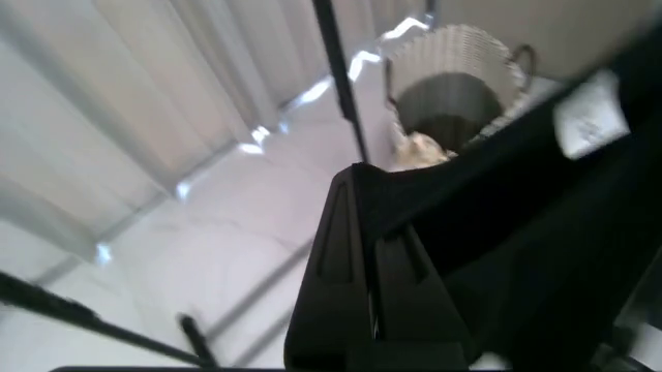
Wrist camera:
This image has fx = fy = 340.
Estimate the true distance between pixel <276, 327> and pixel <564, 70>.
Roughly 143.0 centimeters.
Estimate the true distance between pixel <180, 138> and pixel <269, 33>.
Roughly 54.8 centimeters.
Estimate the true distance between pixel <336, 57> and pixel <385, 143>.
Roughly 70.5 centimeters.
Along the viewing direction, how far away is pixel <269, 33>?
Roughly 132.8 centimeters.
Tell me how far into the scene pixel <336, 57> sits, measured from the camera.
Roughly 71.6 centimeters.
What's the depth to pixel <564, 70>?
Roughly 130.7 centimeters.
